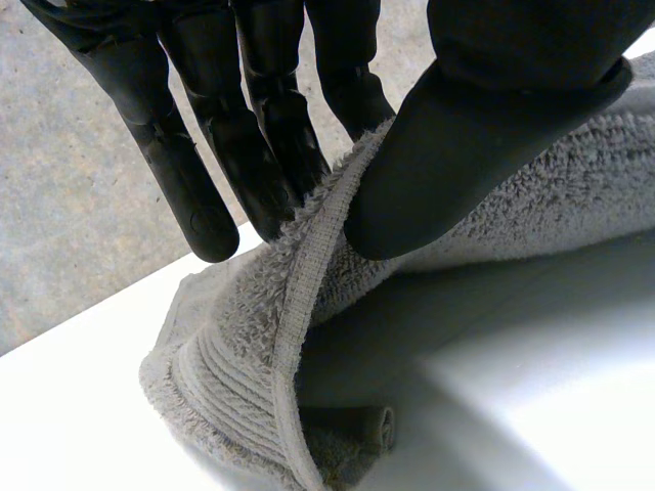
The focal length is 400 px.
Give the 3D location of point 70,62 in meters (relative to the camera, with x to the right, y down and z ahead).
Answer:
(-0.366, -0.264, 0.563)

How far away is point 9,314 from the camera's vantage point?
0.596m

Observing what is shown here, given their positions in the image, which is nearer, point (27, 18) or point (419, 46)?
point (27, 18)

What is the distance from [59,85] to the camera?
1.851ft

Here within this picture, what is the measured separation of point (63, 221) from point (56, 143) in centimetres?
11.3

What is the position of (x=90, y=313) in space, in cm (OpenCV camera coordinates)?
(-35.6, 9.7, 59.7)

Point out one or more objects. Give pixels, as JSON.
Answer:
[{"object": "towel", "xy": [257, 339]}]

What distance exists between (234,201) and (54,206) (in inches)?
10.36

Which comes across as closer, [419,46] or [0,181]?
[0,181]

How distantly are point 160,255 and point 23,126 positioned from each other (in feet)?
0.844

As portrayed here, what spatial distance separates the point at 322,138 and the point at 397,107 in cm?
16.0

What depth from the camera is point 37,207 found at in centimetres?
58.2

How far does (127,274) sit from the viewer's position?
64.3cm

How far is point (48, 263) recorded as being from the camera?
60.1 centimetres

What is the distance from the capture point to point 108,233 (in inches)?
24.51

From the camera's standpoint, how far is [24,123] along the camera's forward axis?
21.97 inches

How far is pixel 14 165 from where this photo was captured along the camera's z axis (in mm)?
564
